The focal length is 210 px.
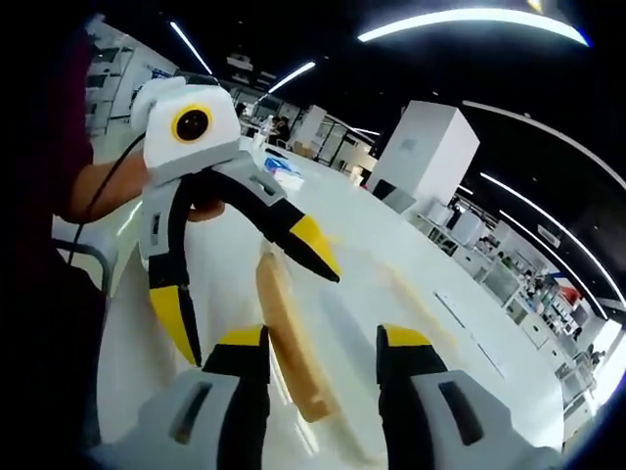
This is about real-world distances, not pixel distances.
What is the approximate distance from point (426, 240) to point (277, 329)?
1.08 metres

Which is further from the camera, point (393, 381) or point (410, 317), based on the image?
point (410, 317)

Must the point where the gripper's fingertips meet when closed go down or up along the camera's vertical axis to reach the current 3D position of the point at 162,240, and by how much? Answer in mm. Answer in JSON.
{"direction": "up", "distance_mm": 54}

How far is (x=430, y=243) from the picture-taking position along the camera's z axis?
3.291 ft

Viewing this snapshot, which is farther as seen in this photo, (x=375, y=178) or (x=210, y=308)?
(x=375, y=178)

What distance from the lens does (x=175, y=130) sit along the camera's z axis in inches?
3.58

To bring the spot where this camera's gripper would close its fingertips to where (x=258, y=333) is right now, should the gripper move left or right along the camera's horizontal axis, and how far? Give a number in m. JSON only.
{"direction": "left", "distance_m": 0.046}

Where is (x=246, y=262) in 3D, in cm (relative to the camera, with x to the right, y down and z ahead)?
(-10.0, 3.2, 25.0)

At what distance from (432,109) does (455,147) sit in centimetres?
72.6

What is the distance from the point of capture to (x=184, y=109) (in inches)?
3.37

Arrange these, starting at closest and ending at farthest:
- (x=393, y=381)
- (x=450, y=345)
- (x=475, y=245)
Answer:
(x=393, y=381), (x=450, y=345), (x=475, y=245)

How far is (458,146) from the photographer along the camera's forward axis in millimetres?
2537

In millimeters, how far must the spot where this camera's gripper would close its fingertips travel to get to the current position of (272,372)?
81

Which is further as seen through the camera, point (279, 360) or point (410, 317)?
point (410, 317)

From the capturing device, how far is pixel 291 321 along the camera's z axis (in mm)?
106

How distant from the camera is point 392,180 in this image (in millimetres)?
3089

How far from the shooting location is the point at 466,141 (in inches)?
99.65

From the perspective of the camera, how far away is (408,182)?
2829 millimetres

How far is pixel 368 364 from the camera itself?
191 millimetres

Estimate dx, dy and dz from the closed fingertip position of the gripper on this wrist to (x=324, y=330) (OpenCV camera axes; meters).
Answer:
(-0.013, 0.047, 0.084)

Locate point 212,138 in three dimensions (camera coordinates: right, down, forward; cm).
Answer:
(-7.8, -6.9, 11.6)

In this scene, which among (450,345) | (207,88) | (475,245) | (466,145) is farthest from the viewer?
(466,145)

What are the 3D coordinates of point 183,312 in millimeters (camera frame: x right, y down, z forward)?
(-78, 41, 88)

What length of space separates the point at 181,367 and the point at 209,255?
14.8 cm

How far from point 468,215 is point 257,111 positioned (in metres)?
6.24

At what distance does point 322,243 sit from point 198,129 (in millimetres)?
117

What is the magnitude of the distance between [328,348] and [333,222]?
14.77 inches
